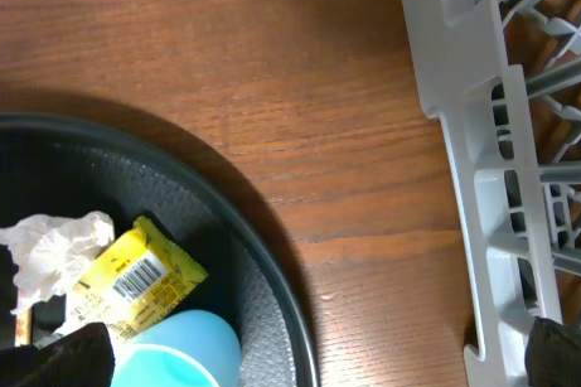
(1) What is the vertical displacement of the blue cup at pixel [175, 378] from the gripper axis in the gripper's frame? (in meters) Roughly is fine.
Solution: down 0.14
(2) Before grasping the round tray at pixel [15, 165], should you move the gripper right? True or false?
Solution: false
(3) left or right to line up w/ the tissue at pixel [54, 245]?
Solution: left
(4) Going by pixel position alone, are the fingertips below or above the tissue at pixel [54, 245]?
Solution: below
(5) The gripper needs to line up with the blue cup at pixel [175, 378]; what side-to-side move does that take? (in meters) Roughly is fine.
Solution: left 0.09
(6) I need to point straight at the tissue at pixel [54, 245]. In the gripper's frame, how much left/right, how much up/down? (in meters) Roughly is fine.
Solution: left 0.15; down 0.04
